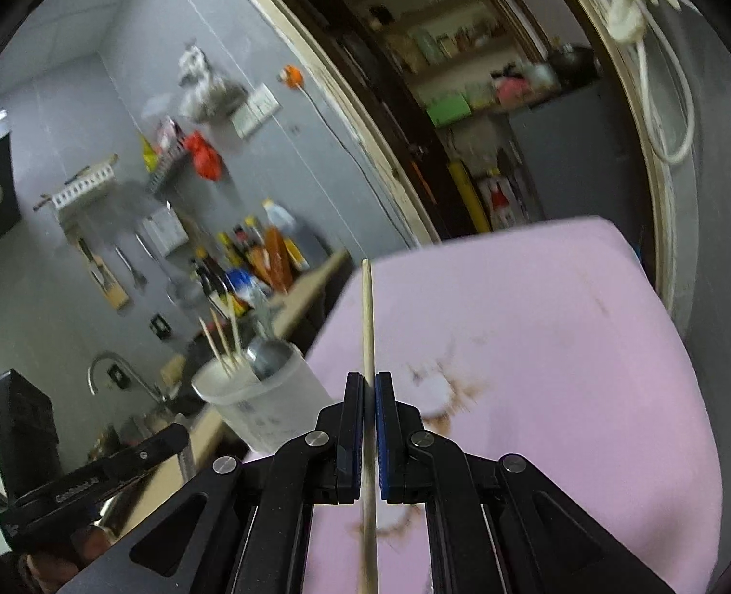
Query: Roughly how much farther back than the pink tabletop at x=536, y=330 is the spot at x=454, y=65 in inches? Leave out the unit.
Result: 44.2
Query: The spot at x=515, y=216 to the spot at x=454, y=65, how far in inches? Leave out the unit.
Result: 41.2
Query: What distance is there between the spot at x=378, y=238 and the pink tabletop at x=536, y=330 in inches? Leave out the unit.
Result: 24.7
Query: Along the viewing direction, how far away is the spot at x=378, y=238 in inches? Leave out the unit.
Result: 33.1
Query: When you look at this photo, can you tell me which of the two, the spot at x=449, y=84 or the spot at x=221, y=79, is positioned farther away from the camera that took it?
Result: spot at x=449, y=84
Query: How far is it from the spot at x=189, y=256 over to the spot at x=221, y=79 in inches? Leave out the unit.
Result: 25.7
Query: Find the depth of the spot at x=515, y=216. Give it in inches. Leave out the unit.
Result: 58.2
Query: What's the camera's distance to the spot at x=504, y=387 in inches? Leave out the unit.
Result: 9.3
